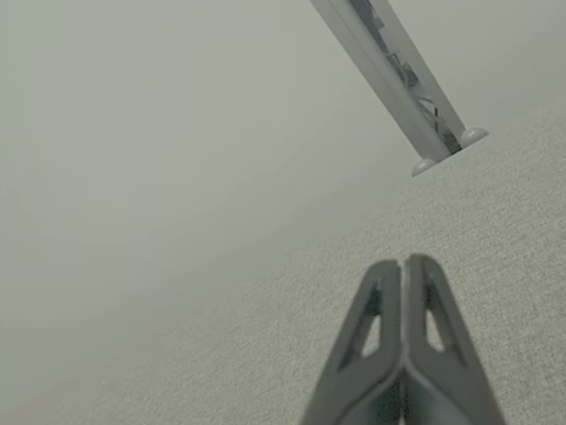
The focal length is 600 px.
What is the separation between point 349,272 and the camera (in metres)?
0.418

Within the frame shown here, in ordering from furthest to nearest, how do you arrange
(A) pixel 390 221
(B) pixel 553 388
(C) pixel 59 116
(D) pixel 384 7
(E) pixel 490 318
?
(C) pixel 59 116, (D) pixel 384 7, (A) pixel 390 221, (E) pixel 490 318, (B) pixel 553 388

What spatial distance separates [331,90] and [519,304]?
517mm

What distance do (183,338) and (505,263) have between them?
299 millimetres

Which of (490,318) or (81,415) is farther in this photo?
(81,415)

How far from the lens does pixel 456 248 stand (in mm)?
352

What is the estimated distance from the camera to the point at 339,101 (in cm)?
76.1

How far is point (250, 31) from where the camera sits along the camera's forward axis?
73.6cm

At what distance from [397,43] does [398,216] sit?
350mm

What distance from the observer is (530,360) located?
253 millimetres

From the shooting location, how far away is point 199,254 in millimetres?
905

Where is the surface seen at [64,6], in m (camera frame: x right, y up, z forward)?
(-0.249, 0.239, 0.758)

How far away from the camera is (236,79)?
769 millimetres

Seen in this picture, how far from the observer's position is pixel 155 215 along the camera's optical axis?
2.893ft

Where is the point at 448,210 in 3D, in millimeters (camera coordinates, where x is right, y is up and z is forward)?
(112, 1, 399)

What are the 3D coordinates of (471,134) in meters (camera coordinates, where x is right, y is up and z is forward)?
(0.241, 0.101, 0.749)

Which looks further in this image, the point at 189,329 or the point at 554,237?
the point at 189,329

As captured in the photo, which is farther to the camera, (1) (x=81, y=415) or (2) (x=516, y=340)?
(1) (x=81, y=415)

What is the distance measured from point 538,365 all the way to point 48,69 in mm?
717

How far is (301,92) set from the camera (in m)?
0.764

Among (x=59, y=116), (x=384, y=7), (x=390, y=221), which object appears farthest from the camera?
(x=59, y=116)

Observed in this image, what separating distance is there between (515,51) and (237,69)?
339 mm

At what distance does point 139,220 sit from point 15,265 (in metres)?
0.208
